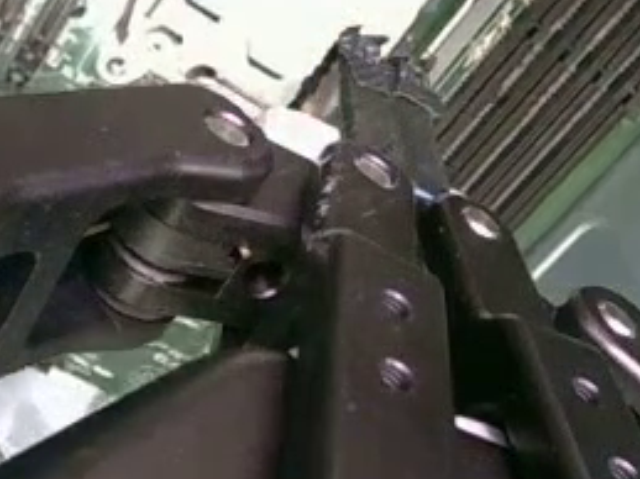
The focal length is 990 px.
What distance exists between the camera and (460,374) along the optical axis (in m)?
0.108

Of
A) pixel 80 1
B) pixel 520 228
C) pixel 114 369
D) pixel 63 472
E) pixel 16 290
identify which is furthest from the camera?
pixel 114 369

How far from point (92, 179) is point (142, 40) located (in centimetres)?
14.1

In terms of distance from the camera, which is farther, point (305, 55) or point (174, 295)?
point (305, 55)

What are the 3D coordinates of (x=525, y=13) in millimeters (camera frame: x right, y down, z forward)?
(48, -53, 227)

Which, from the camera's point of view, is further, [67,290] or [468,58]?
[468,58]

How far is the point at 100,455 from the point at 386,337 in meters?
0.029

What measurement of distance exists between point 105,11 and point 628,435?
0.171 meters

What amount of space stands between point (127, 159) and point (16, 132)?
1.1 cm

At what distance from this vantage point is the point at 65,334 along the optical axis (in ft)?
0.337

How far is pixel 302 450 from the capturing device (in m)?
0.073

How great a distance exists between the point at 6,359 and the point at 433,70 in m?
0.161

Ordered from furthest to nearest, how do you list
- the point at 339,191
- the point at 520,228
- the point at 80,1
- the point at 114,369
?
the point at 114,369 → the point at 520,228 → the point at 80,1 → the point at 339,191

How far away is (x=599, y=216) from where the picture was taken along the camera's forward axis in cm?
25.1

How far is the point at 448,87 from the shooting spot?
23.9 cm

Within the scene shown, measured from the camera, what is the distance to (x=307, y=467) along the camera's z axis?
0.071 metres

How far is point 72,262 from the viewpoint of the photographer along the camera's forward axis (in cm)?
10.8

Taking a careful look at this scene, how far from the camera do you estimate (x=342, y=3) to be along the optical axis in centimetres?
21.9

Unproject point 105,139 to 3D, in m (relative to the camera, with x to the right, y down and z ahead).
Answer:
(-0.022, -0.010, 0.098)

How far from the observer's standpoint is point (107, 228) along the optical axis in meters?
0.107

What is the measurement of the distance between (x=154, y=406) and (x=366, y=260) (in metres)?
0.029

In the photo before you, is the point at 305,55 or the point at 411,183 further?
the point at 305,55

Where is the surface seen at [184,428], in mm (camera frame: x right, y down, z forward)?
(-10, 14, 76)
